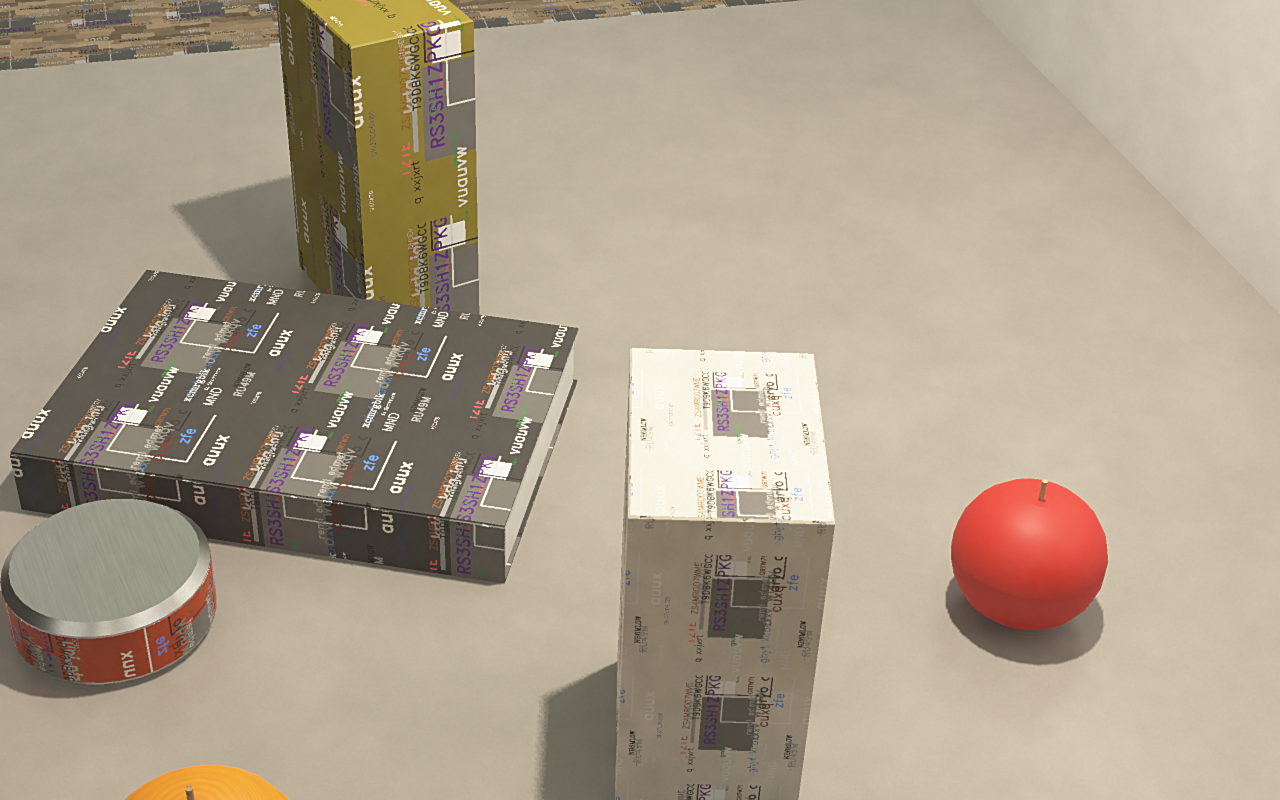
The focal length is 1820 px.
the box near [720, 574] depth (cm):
61.0
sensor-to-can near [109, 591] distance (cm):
74.2
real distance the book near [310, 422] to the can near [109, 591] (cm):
13.5
